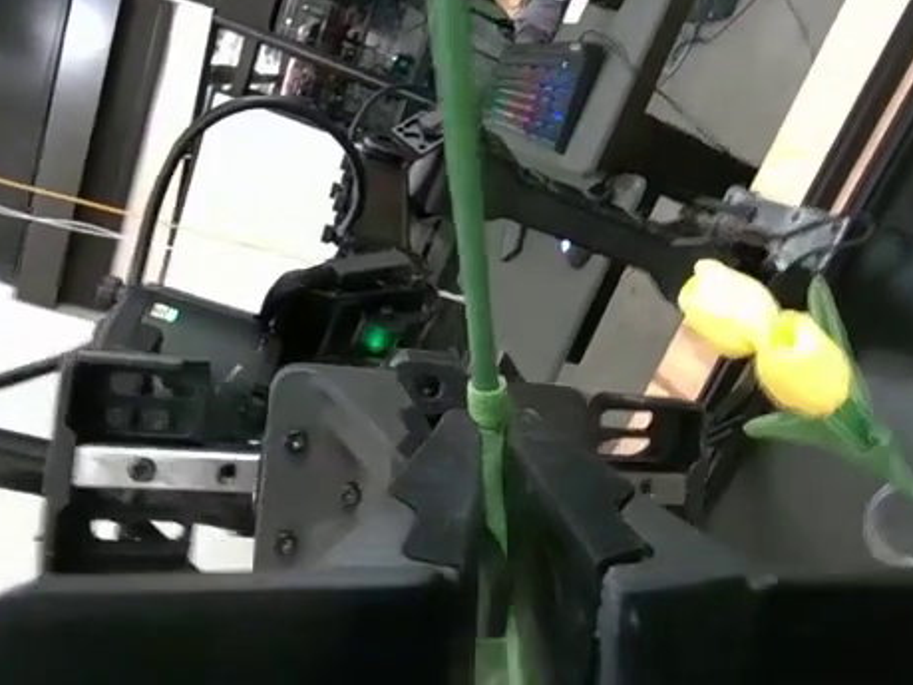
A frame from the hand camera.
true width of the yellow tulip seen at x=730, y=307 ... 4.5 cm.
